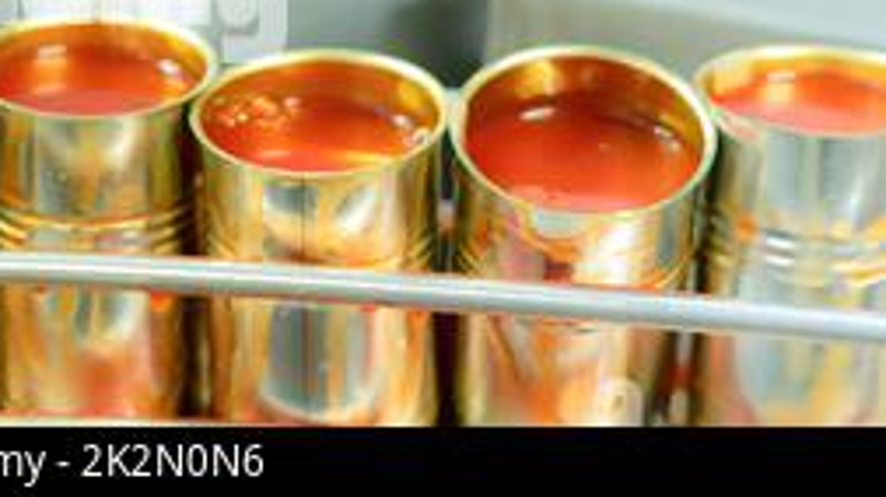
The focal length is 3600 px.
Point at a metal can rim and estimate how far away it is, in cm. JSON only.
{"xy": [586, 54], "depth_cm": 108.8}
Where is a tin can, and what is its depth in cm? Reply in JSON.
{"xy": [92, 215], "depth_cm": 105.7}
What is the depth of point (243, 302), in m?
1.053
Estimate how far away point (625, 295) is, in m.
1.023
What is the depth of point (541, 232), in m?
1.030
